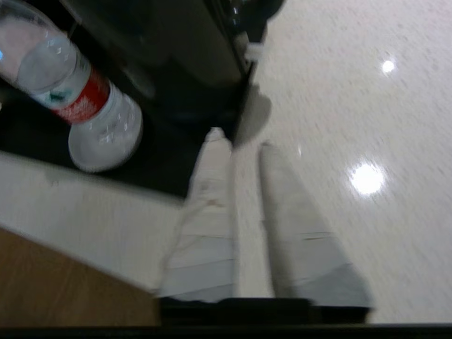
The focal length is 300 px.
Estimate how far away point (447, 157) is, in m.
0.266
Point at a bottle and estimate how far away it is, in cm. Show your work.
Pixel: (29, 52)
Edges: (22, 90), (69, 39)
Apparent size = sqrt((69 - 22)^2 + (90 - 39)^2) = 69 px
Real size ≈ 6.0 cm
Distance = focal length * real size / apparent size = 300 * 6.0 / 69 = 26.1 cm
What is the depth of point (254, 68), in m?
0.352
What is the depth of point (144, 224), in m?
0.328
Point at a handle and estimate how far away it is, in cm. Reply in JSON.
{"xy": [245, 13], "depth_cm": 23.6}
